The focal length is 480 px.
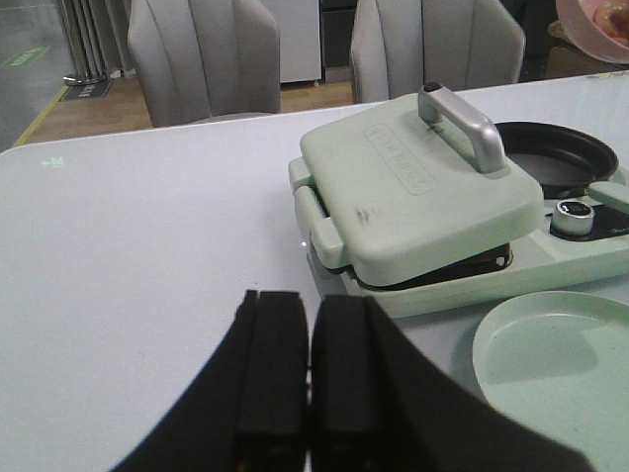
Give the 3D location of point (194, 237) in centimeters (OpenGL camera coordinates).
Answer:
(-14.3, -0.2, -57.9)

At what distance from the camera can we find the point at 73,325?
1.538 feet

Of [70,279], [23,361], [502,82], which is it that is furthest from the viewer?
[502,82]

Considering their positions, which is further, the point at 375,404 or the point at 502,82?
the point at 502,82

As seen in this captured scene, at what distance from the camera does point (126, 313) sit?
0.478 meters

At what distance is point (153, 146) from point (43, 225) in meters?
0.238

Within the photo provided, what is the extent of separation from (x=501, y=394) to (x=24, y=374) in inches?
15.40

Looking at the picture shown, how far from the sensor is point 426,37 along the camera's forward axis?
4.434 ft

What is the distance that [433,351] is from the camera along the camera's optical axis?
41.6cm

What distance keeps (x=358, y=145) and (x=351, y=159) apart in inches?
1.04

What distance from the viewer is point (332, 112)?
0.890 m

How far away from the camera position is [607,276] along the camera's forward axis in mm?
448

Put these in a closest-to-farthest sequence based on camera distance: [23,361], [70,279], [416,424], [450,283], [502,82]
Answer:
1. [416,424]
2. [450,283]
3. [23,361]
4. [70,279]
5. [502,82]

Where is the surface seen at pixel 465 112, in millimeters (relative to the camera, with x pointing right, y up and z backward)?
(133, 109, -425)

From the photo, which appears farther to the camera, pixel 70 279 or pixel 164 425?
pixel 70 279

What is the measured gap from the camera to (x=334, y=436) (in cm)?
7.6

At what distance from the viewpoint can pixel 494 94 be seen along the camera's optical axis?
926mm

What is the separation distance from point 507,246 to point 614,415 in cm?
14.4

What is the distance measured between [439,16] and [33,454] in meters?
1.351

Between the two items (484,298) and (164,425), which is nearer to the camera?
(164,425)

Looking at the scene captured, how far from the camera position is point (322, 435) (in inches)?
3.05

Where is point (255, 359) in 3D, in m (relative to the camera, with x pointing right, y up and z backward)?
(-0.010, -0.022, -0.087)

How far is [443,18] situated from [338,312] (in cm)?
141.4
